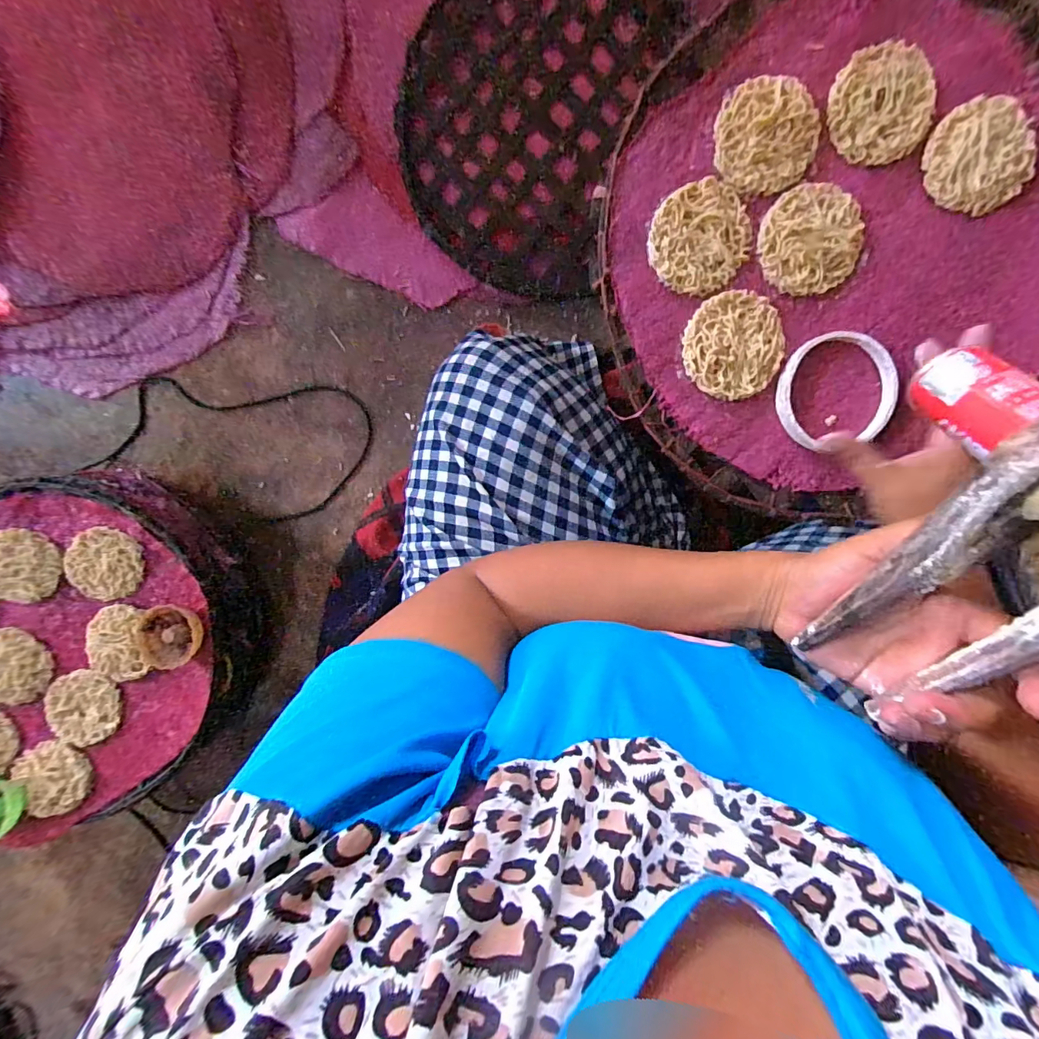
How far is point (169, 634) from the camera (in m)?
0.451
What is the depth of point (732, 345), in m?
0.346
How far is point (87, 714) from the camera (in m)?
0.472
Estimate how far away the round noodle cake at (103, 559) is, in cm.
46.7
